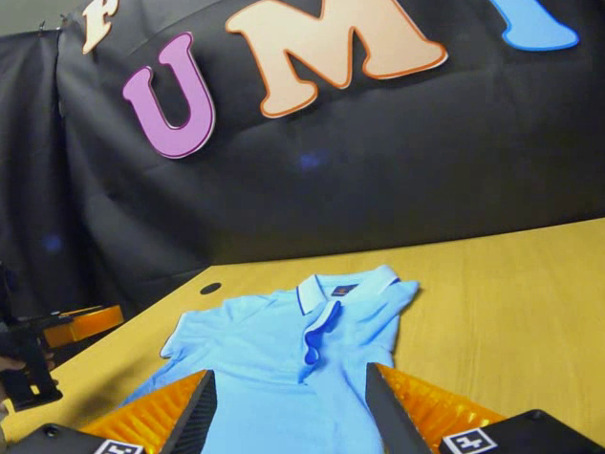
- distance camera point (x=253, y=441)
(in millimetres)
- ~215mm
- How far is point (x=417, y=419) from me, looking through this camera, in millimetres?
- ~85mm
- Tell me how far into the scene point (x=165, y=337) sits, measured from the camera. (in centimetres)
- ~49.0cm
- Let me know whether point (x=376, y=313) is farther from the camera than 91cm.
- Nope
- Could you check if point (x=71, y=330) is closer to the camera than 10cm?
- Nope
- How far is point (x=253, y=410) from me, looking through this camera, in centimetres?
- ~25.9cm
